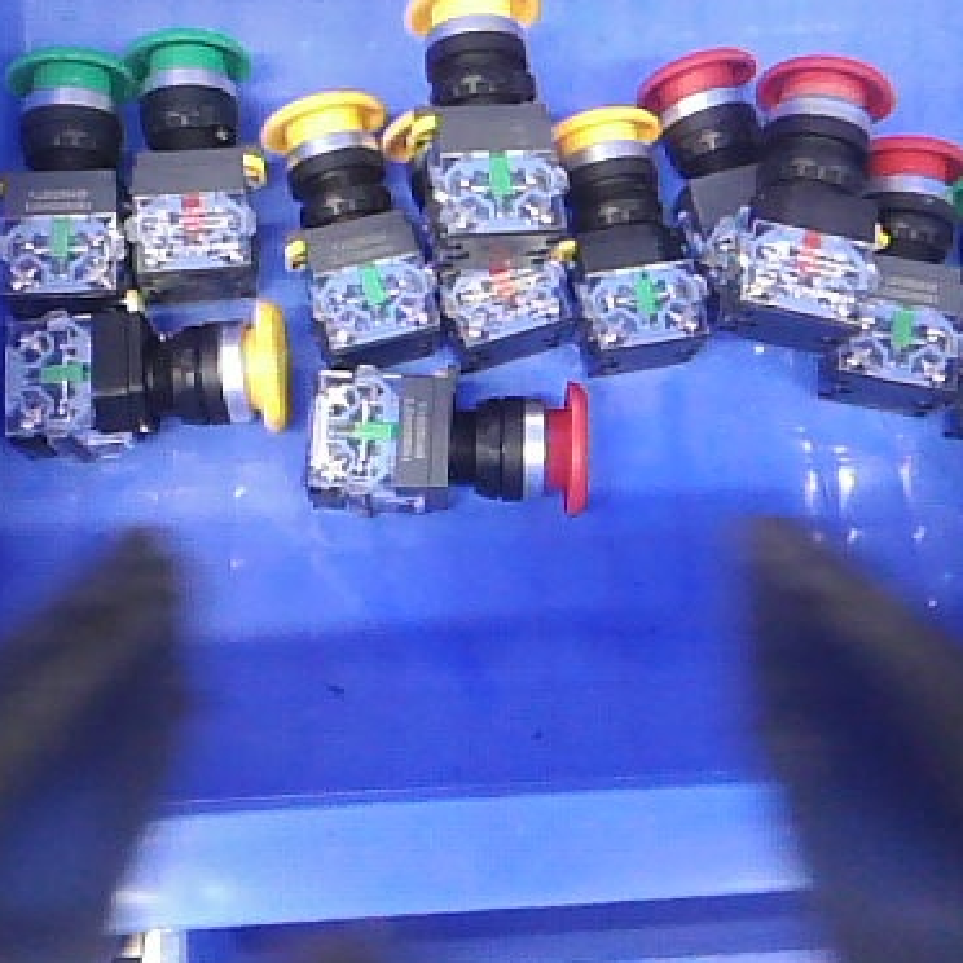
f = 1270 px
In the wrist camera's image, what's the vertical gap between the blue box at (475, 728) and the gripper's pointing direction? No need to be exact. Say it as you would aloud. one hundred fifty-four millimetres down
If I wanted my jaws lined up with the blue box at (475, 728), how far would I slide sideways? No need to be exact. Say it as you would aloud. ten millimetres to the right
